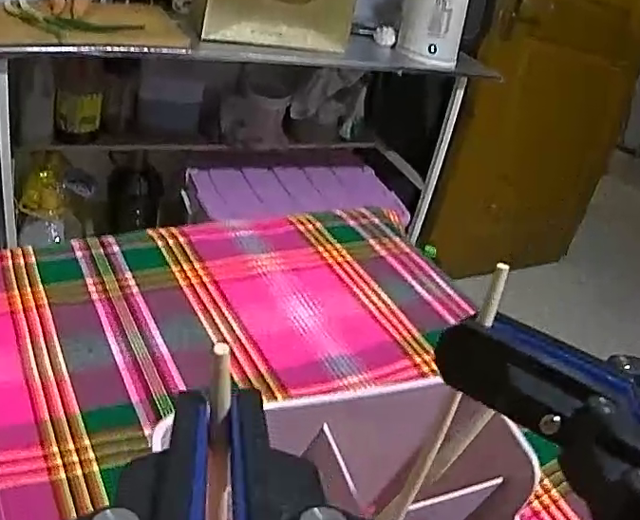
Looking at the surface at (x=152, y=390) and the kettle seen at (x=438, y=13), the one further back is the kettle seen at (x=438, y=13).
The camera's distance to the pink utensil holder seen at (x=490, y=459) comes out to 238mm.
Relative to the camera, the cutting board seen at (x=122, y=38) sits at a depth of 932mm.
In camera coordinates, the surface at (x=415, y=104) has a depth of 1520mm.
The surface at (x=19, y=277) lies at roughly 428mm from the camera.
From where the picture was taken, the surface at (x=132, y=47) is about 910mm away.
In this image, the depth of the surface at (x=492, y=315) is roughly 152mm.
